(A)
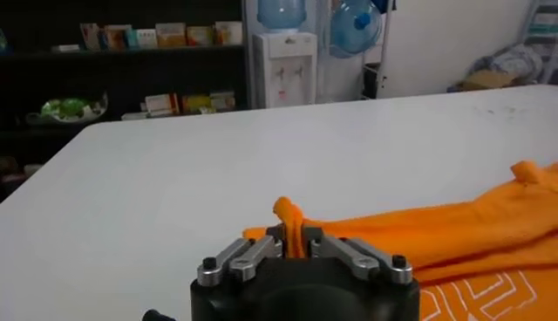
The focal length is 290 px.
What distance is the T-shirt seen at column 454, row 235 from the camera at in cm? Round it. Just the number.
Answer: 26
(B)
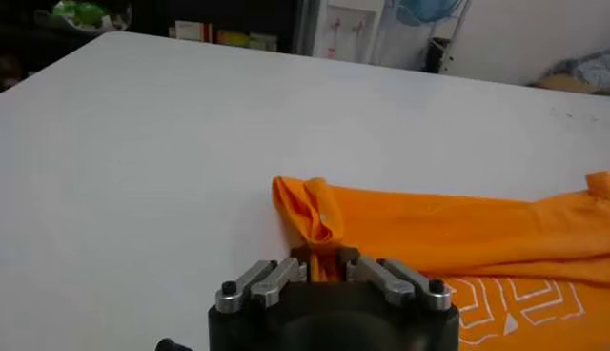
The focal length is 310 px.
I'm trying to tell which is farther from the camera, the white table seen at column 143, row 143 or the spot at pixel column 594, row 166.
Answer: spot at pixel column 594, row 166
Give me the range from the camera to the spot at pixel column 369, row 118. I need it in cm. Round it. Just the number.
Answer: 44
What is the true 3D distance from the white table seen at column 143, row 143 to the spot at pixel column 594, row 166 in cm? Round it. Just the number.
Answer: 57
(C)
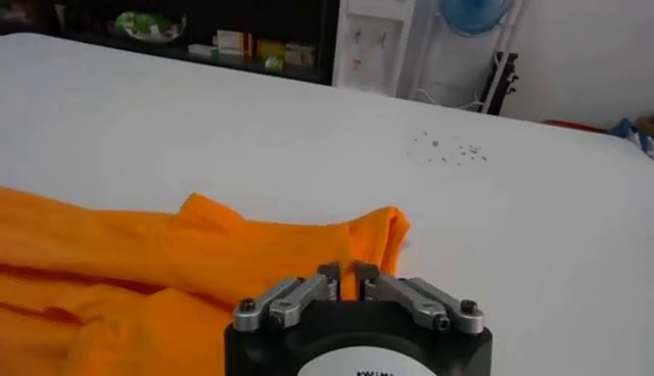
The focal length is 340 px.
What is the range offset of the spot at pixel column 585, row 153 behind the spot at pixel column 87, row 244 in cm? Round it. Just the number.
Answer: 24
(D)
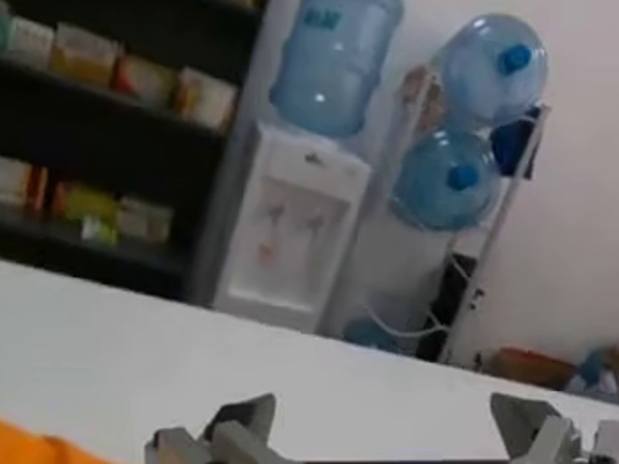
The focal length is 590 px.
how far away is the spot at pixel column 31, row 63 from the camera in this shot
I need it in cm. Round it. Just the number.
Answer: 152
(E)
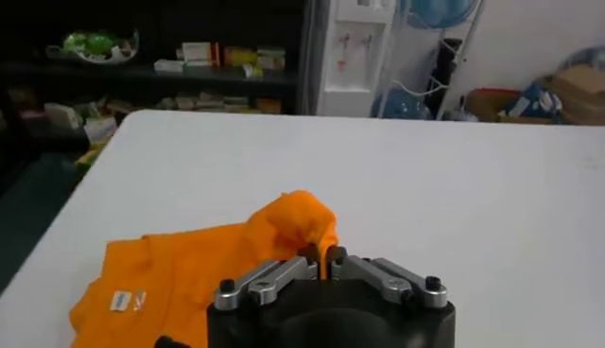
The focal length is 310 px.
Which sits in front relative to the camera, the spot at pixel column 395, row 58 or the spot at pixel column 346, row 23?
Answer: spot at pixel column 346, row 23
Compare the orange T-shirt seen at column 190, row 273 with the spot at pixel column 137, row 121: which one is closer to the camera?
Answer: orange T-shirt seen at column 190, row 273
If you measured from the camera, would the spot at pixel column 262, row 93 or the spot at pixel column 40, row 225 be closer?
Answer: spot at pixel column 40, row 225
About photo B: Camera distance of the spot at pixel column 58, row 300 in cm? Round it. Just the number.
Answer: 18
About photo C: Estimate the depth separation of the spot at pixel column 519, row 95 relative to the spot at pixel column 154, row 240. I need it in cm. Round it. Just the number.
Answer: 149
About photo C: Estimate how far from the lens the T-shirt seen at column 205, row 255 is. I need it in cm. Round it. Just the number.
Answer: 27
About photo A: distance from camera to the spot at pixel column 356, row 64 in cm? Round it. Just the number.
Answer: 196
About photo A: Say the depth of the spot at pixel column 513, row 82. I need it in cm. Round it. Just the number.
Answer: 207
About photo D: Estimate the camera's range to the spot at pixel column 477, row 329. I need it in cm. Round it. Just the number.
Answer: 212
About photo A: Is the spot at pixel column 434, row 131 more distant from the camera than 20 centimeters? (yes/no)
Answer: Yes
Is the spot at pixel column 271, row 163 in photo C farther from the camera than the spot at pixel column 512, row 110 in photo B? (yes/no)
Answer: No
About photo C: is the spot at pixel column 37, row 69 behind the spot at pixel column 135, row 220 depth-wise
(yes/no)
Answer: Yes
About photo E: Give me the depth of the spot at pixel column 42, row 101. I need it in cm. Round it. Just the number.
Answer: 169
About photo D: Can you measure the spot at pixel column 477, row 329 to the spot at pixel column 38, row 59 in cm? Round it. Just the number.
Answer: 163
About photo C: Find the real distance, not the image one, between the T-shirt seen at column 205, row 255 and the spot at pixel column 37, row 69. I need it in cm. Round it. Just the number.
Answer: 55
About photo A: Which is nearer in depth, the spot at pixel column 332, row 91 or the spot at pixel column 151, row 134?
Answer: spot at pixel column 151, row 134
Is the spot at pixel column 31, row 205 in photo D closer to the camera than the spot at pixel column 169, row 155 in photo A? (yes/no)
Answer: No
